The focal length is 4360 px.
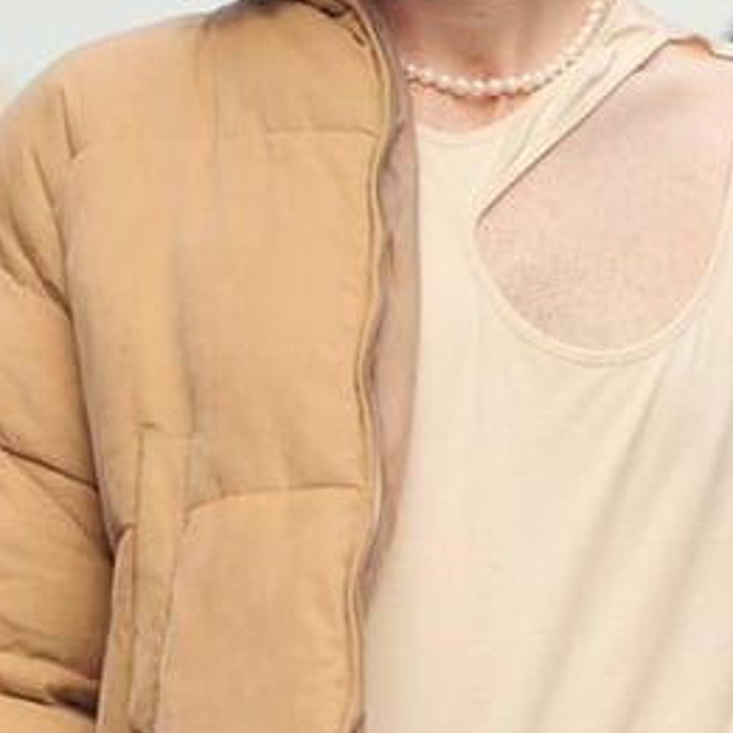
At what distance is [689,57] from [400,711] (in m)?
0.66

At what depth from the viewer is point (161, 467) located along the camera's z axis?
3.34 metres

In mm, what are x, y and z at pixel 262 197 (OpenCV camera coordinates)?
(-81, -131, 3394)

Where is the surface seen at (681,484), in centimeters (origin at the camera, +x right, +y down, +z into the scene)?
(24, 9, 334)

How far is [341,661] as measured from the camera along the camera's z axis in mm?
3200

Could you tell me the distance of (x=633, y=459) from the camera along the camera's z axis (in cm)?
333

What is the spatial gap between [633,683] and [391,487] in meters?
0.24

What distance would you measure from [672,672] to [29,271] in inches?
23.9

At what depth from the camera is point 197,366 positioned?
10.9 feet

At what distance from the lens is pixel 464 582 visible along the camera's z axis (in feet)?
10.8

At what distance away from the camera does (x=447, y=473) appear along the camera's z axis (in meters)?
3.32

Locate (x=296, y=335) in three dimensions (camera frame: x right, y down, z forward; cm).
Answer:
(-5, -2, 332)

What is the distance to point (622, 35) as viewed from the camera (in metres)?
3.60

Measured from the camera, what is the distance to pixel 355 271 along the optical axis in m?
3.33

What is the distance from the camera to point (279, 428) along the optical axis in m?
3.29

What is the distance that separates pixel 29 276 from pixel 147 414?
0.20 metres

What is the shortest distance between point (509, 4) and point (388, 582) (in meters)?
0.52

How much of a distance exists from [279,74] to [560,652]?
0.52 metres
